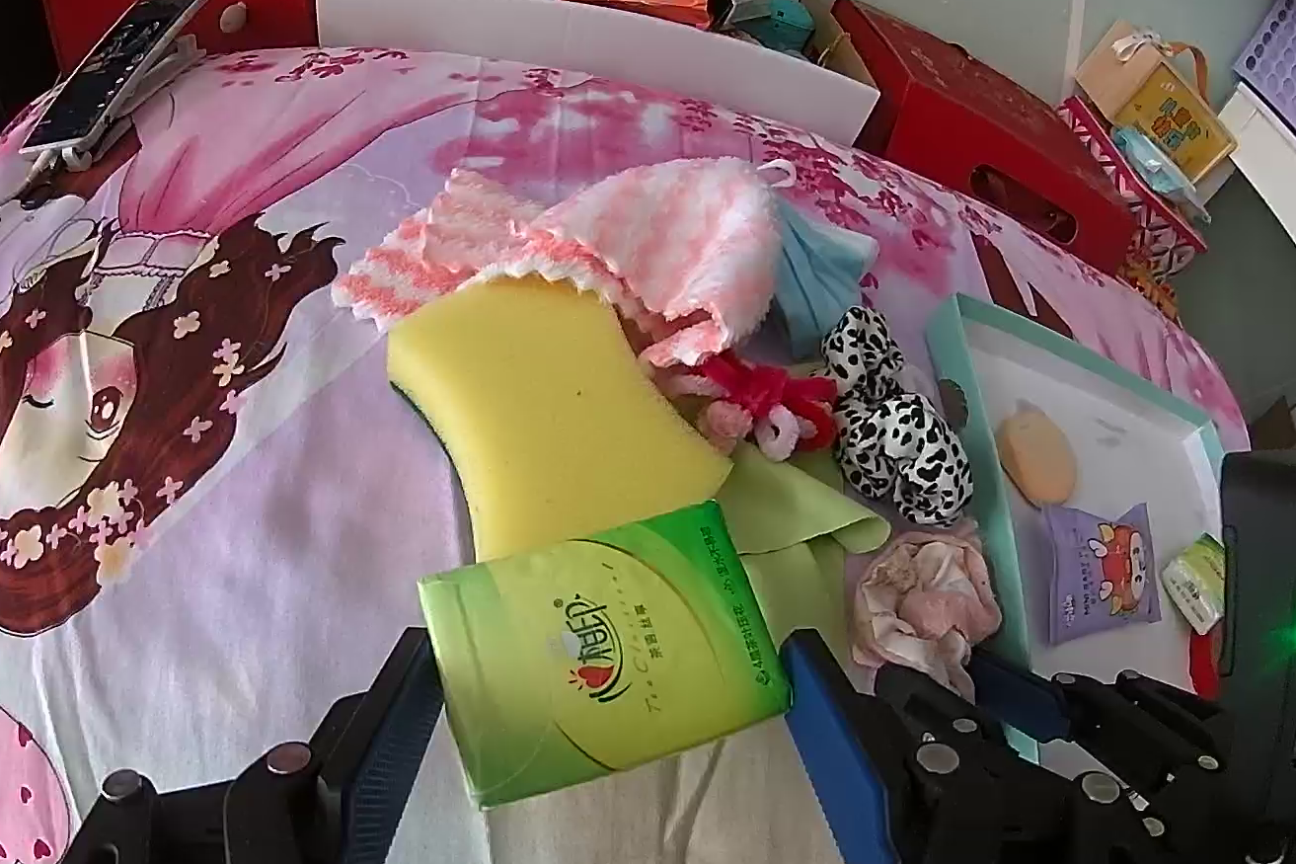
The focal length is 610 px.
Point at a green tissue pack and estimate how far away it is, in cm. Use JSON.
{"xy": [622, 648], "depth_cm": 10.6}
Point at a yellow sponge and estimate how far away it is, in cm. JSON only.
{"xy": [562, 442], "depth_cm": 16.2}
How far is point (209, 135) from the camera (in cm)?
24.0
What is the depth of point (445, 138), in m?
0.262
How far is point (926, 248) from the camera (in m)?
0.306
